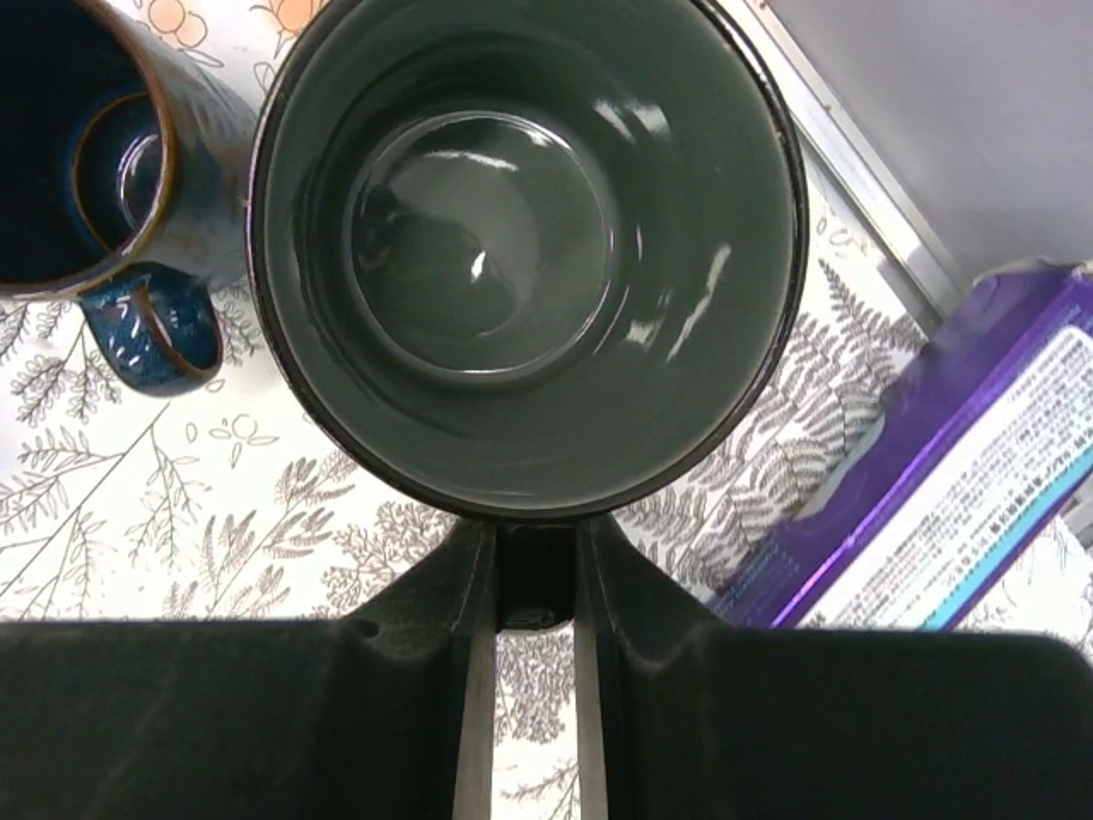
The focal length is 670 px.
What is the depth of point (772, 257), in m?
0.111
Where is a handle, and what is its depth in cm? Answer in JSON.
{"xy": [154, 325], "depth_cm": 14.5}
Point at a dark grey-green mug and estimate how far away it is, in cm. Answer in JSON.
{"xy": [530, 221], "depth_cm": 14.3}
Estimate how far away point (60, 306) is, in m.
0.211
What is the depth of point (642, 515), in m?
0.230
